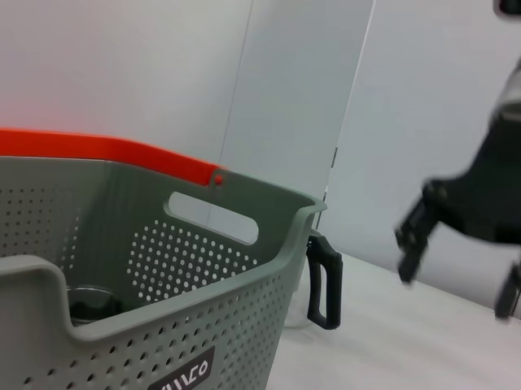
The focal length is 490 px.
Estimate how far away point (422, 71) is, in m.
0.929
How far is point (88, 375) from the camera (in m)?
0.215
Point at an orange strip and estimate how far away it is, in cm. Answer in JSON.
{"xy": [17, 142], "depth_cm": 42.8}
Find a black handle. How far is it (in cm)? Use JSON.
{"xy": [321, 253], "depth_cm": 58.3}
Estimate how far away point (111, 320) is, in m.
0.217
